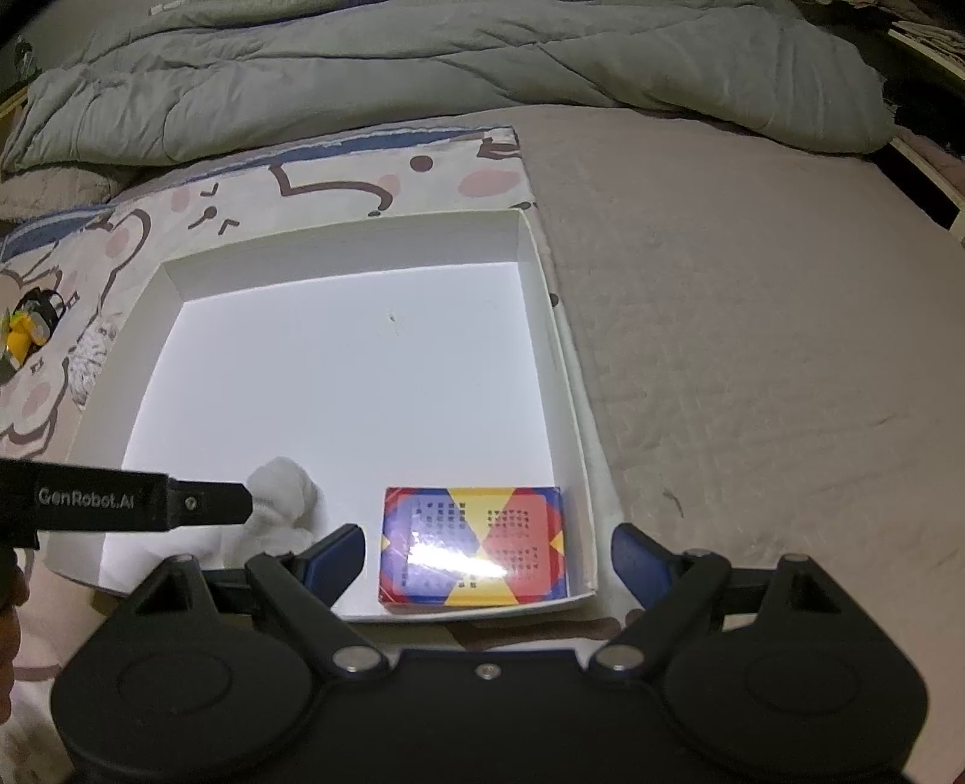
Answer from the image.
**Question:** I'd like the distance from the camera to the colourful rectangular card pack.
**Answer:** 20.9 centimeters

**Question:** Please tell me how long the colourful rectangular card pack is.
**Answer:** 8.9 centimeters

